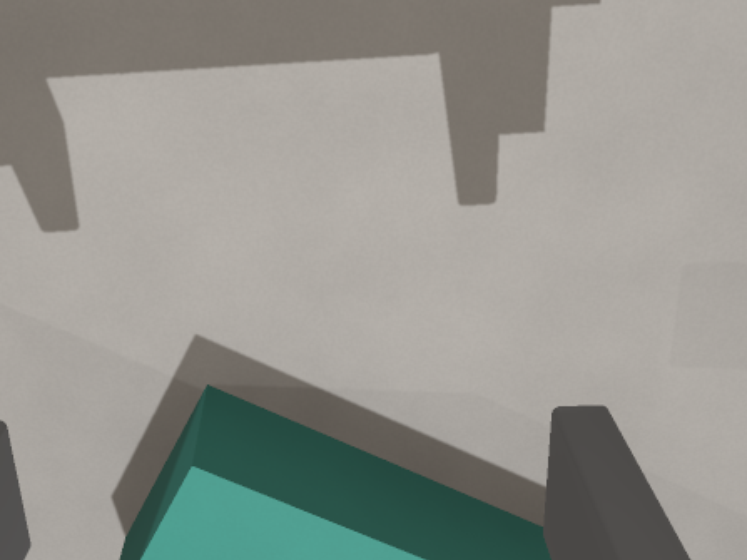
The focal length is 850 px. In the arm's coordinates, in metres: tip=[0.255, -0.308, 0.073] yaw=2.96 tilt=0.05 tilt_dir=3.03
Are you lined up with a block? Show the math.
Block: pixel (323, 552)
Going straight down, the gripper lands at: (285, 292)
Offset right in the picture: about 0.005 m
Offset up in the picture: about -0.043 m
Picture right, in the arm's axes = (cos(yaw), sin(yaw)) = (cos(2.96), sin(2.96)) = (-0.984, 0.181)
Picture up, in the arm's axes = (-sin(yaw), cos(yaw)) = (-0.181, -0.984)
Move = offset right * picture right + offset up * picture up = 0.005 * (-0.984, 0.181) + (-0.043) * (-0.181, -0.984) = (0.003, 0.043) m
New position = tip + move = (0.255, -0.308) + (0.003, 0.043) = (0.258, -0.265) m
Distance to move = sqrt(0.003^2 + 0.043^2) = 0.043 m
Lined up (within 0.02 m)? 0.043 >= 0.02, so no
